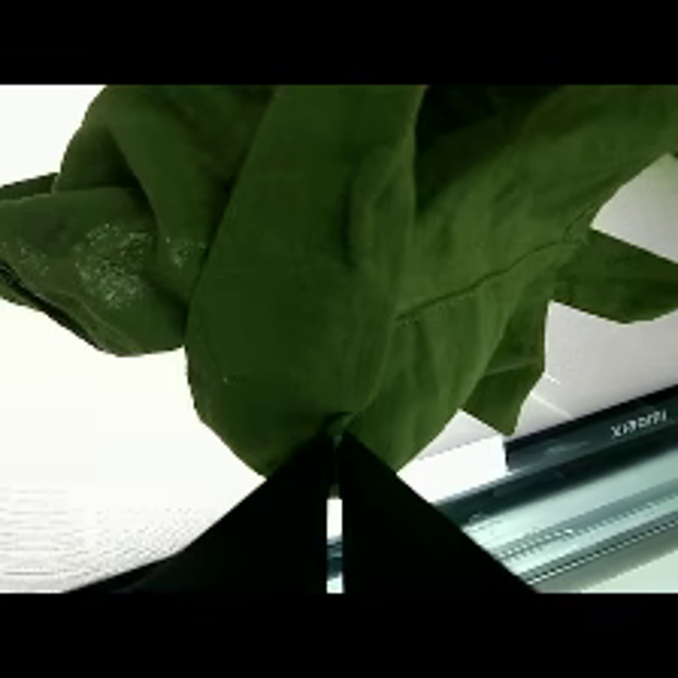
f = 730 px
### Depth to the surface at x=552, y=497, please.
11.7 in.

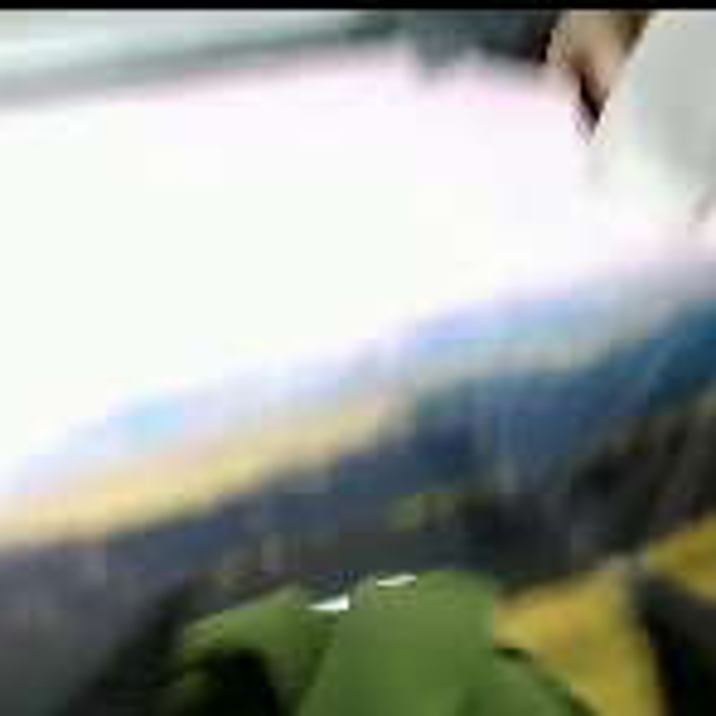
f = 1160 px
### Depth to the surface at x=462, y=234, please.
36.4 in.

